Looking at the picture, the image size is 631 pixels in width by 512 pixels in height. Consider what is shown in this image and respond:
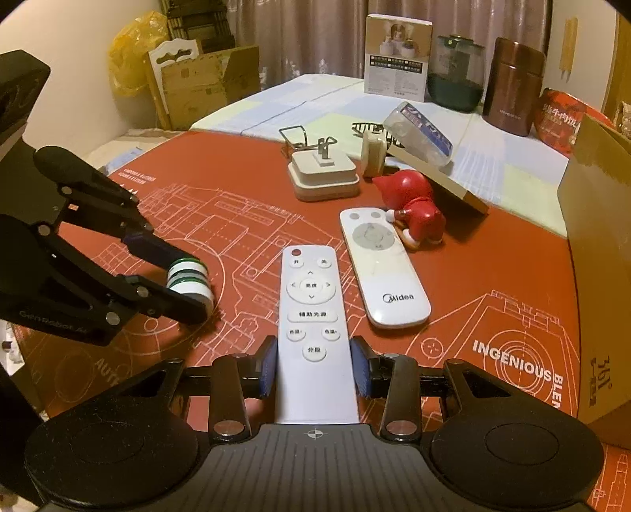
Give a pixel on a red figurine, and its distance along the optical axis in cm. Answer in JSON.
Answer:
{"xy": [414, 209], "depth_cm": 21.0}

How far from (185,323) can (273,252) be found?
88 millimetres

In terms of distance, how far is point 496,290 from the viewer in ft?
0.625

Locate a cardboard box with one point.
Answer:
[600, 252]

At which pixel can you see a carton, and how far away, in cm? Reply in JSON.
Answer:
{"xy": [396, 59], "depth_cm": 46.2}

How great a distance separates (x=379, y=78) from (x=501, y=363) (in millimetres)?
583

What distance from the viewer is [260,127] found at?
0.405 metres

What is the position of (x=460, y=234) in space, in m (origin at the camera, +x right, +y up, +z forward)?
(0.127, 0.034, 0.234)

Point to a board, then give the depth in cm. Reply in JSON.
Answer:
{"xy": [448, 180], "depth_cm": 21.2}

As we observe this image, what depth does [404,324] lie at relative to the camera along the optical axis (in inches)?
6.36

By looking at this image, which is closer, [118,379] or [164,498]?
[164,498]

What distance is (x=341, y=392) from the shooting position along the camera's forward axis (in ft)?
0.383

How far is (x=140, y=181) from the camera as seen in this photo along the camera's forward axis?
1.046ft

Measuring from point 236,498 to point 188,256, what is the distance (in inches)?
6.49

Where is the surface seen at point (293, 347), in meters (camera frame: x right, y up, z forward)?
(-0.010, -0.035, 0.136)

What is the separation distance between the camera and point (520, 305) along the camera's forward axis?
0.179m

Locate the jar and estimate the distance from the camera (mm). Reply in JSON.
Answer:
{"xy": [188, 281], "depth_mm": 166}

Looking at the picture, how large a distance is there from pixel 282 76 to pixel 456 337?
6.037 feet

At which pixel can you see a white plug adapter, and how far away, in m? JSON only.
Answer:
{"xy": [323, 175], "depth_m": 0.258}

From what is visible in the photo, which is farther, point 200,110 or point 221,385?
point 200,110

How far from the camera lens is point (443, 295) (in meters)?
0.189

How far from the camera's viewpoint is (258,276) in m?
0.205

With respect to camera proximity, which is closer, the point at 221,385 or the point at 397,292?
the point at 221,385
